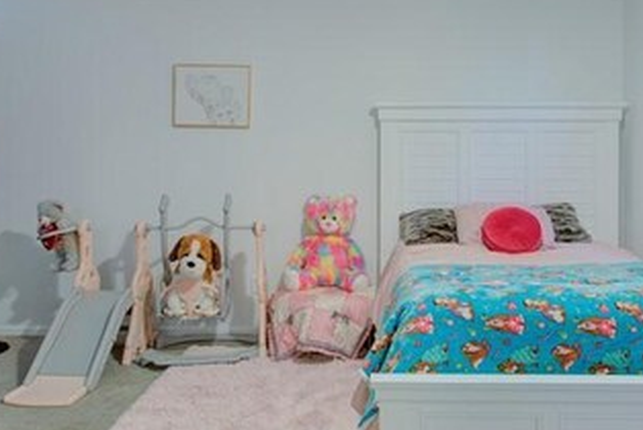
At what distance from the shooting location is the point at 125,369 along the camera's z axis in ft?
11.1

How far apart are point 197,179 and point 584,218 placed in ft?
7.97

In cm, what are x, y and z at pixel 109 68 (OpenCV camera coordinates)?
(-133, -94, 397)

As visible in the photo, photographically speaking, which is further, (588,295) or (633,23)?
(633,23)

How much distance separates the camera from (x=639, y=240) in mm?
3574

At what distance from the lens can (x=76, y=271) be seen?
3.64m

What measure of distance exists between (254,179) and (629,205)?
2338 mm

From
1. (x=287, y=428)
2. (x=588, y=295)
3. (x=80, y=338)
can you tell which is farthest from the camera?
(x=80, y=338)

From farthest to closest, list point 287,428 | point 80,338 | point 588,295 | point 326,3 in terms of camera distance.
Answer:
point 326,3, point 80,338, point 287,428, point 588,295

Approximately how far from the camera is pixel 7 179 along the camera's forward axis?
13.4 ft

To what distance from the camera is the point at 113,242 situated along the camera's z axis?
13.3 ft

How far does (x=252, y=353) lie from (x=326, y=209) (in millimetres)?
907

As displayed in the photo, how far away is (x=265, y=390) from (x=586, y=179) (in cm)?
226

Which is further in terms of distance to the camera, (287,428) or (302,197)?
(302,197)

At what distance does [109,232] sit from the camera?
4059 millimetres

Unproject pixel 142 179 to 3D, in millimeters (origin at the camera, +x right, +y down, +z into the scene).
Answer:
(-1126, -241, 4030)

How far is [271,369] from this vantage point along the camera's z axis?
3.31 meters

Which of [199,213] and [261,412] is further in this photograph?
[199,213]

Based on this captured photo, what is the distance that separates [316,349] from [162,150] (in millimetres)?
1616

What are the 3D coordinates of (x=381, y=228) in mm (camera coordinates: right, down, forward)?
(383, 73, 3842)

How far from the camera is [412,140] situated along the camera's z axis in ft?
12.4

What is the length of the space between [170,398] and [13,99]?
2.28 meters

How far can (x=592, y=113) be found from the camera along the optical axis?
3.66 meters
